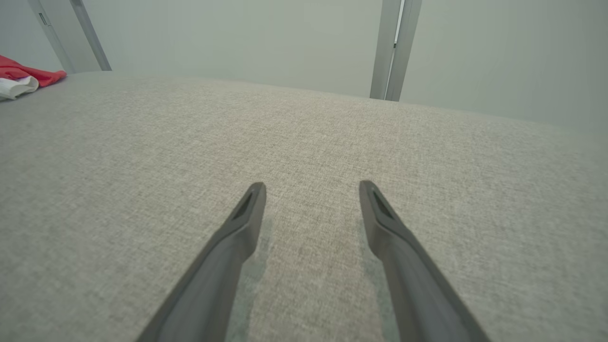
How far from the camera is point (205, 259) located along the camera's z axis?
0.068 meters

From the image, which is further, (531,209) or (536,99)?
(536,99)

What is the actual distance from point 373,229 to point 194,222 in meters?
0.087

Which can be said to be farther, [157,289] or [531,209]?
[531,209]

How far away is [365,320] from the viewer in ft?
0.270

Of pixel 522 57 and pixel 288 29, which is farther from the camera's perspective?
pixel 288 29

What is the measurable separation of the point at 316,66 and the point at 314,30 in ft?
0.266

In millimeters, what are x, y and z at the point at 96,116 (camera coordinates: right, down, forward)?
(-202, -53, 222)

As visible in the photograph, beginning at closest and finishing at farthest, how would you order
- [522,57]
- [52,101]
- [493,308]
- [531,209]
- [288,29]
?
[493,308] → [531,209] → [52,101] → [522,57] → [288,29]

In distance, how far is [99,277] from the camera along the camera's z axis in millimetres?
96

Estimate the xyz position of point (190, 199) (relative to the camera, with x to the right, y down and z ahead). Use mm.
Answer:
(-62, 16, 129)

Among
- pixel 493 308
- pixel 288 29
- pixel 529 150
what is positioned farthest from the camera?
pixel 288 29

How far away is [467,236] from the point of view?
108 millimetres

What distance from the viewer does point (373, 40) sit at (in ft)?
1.663

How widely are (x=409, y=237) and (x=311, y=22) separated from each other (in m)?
0.585

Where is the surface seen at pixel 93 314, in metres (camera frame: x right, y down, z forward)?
(-0.081, 0.056, 0.086)

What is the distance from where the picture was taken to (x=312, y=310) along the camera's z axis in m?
0.085

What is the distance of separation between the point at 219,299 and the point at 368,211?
0.195 ft

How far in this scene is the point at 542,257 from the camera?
99mm

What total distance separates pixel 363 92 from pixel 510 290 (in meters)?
0.554

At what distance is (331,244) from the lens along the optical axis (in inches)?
4.17

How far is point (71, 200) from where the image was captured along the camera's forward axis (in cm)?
13.2

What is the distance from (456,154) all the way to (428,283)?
0.433 feet
